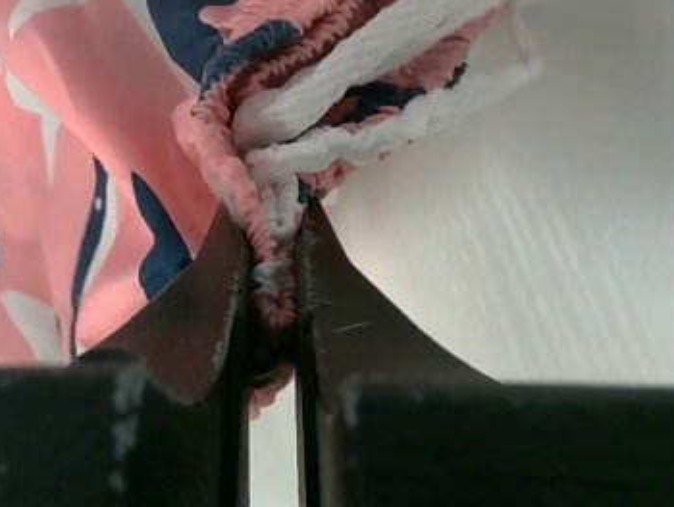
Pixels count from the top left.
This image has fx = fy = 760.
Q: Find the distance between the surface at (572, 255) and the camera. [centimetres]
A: 21.0
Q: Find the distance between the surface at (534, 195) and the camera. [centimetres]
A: 21.0
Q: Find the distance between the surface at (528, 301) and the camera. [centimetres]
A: 22.2
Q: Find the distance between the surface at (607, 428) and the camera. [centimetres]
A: 3.4
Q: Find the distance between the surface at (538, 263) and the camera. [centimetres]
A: 21.7
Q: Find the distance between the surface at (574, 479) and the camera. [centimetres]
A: 3.5
